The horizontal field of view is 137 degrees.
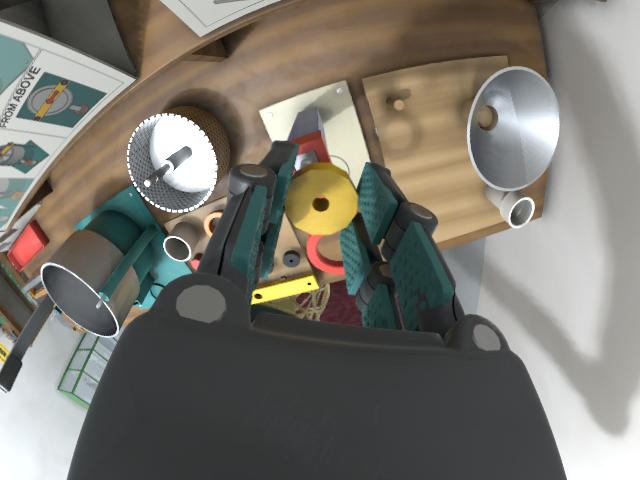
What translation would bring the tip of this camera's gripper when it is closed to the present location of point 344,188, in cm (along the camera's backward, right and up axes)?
(0.0, 1.1, 1.1)

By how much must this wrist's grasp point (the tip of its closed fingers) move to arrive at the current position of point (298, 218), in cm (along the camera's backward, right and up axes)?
(-1.0, -1.2, -0.3)

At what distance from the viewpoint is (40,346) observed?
1.185m

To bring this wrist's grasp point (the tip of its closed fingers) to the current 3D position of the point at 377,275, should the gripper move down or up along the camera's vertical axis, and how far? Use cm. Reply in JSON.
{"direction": "down", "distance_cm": 2.8}

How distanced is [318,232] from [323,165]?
36 mm

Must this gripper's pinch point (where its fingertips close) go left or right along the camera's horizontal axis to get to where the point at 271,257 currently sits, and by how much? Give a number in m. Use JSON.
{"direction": "left", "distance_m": 0.021}

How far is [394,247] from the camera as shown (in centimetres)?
9.6

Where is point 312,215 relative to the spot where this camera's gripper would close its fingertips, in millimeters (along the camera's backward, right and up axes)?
(-9, -5, -1)

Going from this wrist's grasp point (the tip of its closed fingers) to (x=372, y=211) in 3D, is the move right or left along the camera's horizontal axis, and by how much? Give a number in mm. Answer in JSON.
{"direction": "right", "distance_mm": 22}

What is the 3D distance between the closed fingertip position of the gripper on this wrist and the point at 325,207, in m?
0.011

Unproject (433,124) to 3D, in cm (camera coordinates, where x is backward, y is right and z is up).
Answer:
(-33.1, 16.1, 16.4)

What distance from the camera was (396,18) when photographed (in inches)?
9.85

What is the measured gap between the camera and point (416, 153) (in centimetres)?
35.7

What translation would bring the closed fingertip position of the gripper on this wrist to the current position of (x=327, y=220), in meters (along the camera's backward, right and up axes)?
(-0.010, 0.003, -0.004)

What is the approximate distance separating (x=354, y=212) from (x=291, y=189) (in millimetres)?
34

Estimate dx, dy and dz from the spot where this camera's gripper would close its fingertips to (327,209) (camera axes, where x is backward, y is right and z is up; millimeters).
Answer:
(-7, 3, 2)

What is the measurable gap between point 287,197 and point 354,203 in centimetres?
3.4

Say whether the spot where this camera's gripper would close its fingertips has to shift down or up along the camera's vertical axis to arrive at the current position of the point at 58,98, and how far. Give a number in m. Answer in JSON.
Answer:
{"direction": "up", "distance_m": 0.101}

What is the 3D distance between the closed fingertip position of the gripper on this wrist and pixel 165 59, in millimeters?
187

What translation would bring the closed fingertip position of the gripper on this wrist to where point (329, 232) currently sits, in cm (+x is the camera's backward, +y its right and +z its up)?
(-1.5, 0.4, -1.0)
